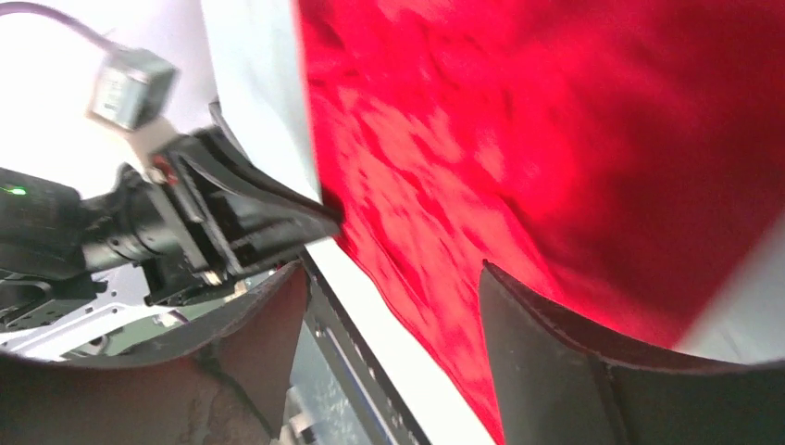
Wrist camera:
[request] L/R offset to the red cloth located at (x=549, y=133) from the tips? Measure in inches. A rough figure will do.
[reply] That's 2in right.
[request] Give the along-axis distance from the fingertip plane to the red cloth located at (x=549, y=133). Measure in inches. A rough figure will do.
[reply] It's 1in.
